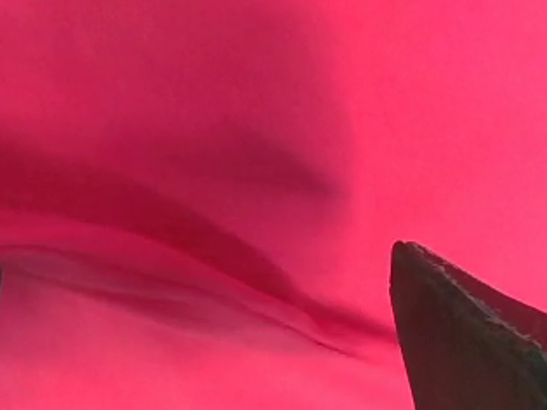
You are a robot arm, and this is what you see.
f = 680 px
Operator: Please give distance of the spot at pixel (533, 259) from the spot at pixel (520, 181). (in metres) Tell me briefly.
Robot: The distance is about 0.023 meters.
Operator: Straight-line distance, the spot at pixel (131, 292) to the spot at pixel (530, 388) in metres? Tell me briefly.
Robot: I'd say 0.095 meters.
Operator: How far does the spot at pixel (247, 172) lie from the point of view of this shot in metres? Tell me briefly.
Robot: Roughly 0.153 meters.
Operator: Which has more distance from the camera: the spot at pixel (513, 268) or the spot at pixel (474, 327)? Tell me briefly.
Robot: The spot at pixel (513, 268) is more distant.
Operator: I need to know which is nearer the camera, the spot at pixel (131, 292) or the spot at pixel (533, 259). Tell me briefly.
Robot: the spot at pixel (131, 292)
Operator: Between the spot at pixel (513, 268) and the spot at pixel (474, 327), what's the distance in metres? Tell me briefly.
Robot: That's roughly 0.086 meters.
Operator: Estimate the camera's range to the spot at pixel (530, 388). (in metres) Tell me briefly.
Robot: Looks like 0.087 meters.
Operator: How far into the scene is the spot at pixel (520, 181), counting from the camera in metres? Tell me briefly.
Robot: About 0.175 meters from the camera.
